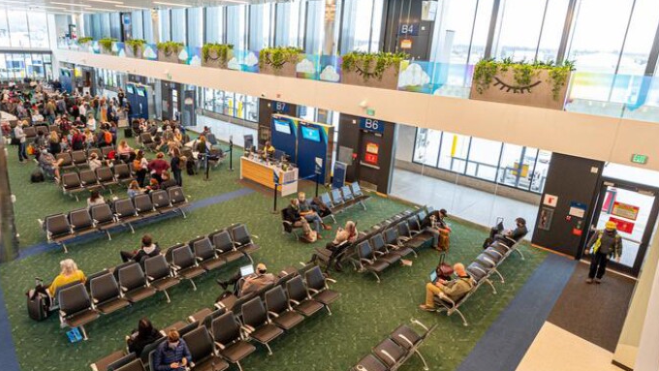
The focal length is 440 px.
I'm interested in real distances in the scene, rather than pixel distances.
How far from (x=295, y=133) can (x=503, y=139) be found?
7768 millimetres

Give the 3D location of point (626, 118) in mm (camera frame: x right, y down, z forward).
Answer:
(6626, -1465, 10637)

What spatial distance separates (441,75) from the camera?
518 inches

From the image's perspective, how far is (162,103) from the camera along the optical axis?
26461 mm

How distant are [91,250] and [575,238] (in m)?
12.3

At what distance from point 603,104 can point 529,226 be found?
4.59 metres

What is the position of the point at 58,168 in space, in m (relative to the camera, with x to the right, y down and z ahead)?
(-9.34, -0.60, 14.56)

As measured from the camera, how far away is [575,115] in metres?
11.2

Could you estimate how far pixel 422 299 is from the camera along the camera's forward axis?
919 cm

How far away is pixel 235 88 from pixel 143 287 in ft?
43.6

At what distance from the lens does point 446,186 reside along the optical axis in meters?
17.6

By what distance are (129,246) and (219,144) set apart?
40.1 feet

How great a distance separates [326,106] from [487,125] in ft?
19.2

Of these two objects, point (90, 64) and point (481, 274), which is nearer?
point (481, 274)

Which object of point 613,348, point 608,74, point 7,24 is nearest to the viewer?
point 613,348

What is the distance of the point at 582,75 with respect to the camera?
10978 mm

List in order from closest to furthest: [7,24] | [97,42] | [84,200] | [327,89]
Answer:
[84,200] → [327,89] → [97,42] → [7,24]

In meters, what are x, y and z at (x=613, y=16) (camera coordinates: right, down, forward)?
(8.02, -4.74, 13.63)

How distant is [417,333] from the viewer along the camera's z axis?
7.19 m

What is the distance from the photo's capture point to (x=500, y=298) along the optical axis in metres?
9.62

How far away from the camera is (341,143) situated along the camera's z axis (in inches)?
669

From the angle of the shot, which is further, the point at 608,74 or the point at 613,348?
the point at 608,74
